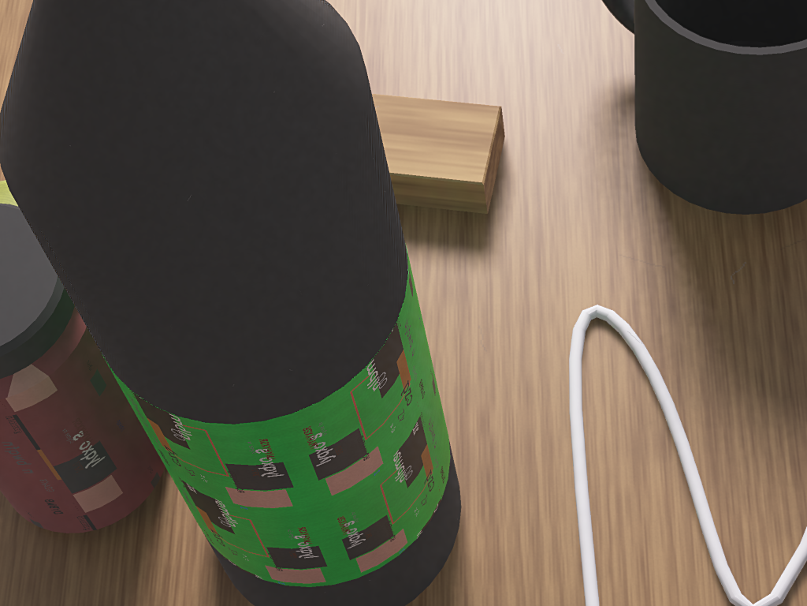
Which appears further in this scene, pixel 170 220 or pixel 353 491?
pixel 353 491

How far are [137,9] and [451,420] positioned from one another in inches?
11.45

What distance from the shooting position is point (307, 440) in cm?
45.1

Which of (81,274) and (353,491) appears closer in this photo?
(81,274)

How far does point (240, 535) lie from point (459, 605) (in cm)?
9.7

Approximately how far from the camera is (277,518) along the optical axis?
48.8cm

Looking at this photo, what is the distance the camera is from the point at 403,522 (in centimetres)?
52.3

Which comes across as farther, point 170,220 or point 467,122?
point 467,122

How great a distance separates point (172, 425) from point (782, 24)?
12.79 inches

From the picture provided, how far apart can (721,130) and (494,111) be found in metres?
0.095

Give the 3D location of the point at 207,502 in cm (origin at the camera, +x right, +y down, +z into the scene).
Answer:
(-5.7, 5.8, 49.3)

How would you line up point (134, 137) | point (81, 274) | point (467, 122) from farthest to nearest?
point (467, 122)
point (81, 274)
point (134, 137)

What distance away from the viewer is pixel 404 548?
1.758 ft

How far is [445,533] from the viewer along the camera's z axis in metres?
0.563

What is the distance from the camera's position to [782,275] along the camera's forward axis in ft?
2.025

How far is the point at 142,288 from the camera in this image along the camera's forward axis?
0.380 meters

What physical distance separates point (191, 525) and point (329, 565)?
0.091 metres

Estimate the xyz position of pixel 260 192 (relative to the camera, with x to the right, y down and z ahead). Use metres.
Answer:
(-0.031, -0.024, 0.366)

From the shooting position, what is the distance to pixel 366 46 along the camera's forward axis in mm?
696

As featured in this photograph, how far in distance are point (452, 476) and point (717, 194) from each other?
0.506ft

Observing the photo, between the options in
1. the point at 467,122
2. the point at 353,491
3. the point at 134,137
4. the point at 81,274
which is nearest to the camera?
the point at 134,137

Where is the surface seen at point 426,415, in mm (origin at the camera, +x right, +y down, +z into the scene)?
(7, 33, 501)

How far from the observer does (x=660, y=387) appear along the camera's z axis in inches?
23.41
